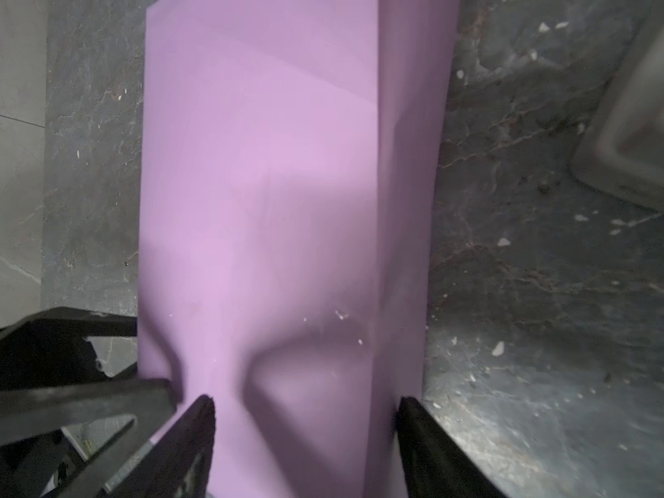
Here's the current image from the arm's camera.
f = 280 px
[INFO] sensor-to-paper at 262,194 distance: 0.092 m
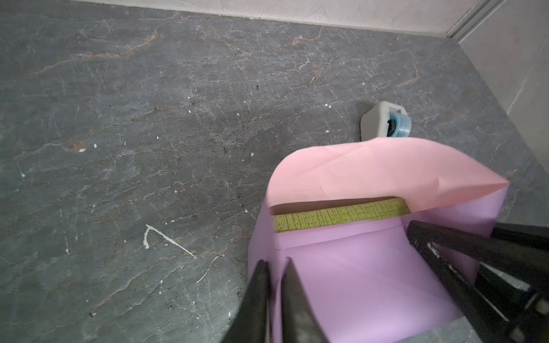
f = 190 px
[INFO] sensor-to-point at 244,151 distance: 0.286 m
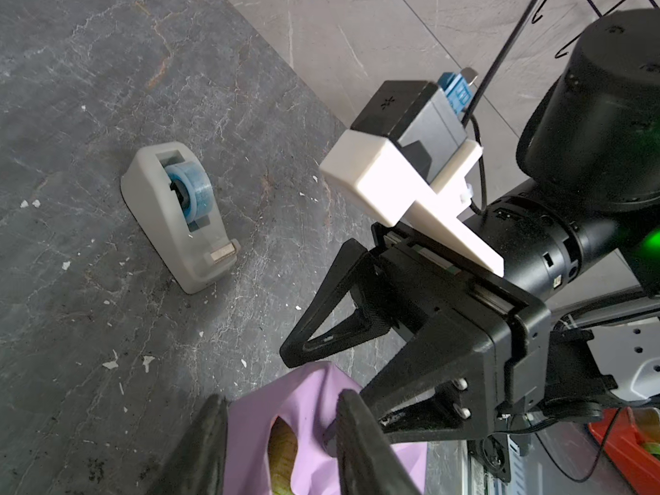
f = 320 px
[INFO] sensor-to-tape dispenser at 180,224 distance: 0.244 m
